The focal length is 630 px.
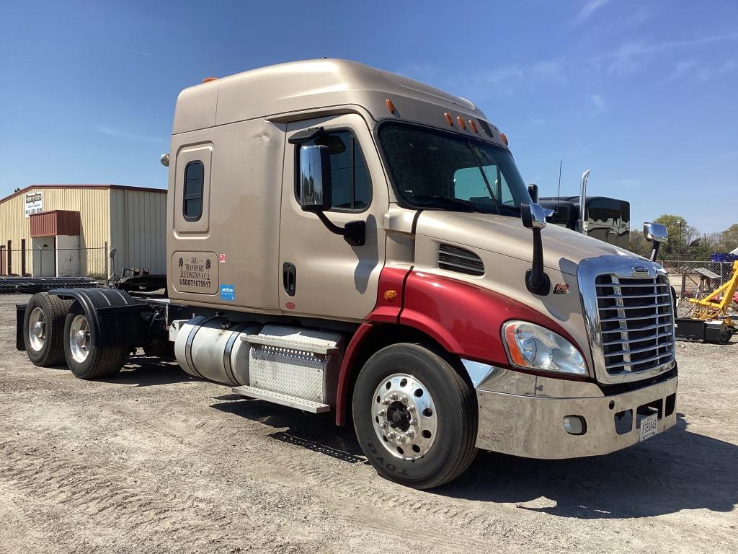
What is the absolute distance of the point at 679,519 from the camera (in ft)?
13.4

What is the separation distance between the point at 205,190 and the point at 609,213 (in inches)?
428

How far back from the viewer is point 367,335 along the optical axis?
4.86 m

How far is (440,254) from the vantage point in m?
4.58

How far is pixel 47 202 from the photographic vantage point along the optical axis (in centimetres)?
3888

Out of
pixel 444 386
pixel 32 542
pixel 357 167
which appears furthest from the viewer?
pixel 357 167

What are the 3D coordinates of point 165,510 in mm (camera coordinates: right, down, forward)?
(-1296, 1484, 3979)

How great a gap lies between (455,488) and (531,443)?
806 millimetres

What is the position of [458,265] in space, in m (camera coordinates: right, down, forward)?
(0.64, -0.09, 4.49)

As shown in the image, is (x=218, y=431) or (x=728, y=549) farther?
(x=218, y=431)

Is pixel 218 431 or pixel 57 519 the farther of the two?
pixel 218 431

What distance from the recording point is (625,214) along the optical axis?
15094 mm

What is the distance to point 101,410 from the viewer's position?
6512mm

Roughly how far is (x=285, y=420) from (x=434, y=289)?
9.03ft

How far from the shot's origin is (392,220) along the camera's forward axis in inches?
188

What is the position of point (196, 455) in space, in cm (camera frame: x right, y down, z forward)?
(-142, 147, 514)

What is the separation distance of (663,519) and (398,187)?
9.68 ft

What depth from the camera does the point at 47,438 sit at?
5.50m

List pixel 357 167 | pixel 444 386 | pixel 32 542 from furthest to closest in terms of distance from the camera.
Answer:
pixel 357 167 > pixel 444 386 > pixel 32 542

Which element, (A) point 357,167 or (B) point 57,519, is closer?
(B) point 57,519

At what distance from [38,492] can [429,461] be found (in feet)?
8.80

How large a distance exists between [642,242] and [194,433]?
39.9 metres

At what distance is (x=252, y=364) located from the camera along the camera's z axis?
594cm
